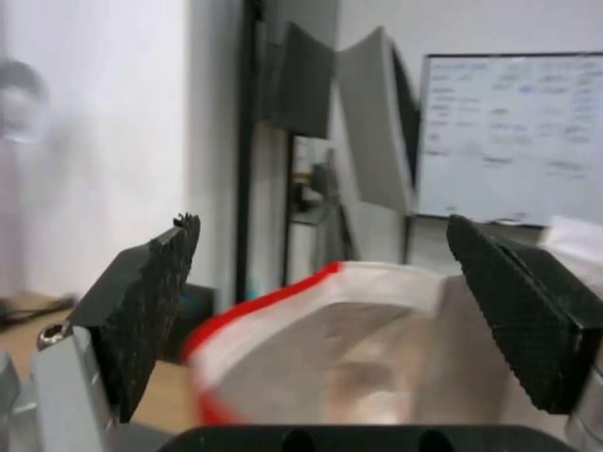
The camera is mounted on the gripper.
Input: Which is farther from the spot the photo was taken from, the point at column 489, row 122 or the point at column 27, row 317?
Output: the point at column 489, row 122
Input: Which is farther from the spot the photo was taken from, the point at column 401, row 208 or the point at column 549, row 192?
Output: the point at column 549, row 192
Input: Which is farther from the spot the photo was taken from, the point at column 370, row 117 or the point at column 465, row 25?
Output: the point at column 465, row 25
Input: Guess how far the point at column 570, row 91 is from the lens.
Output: 2.22 m
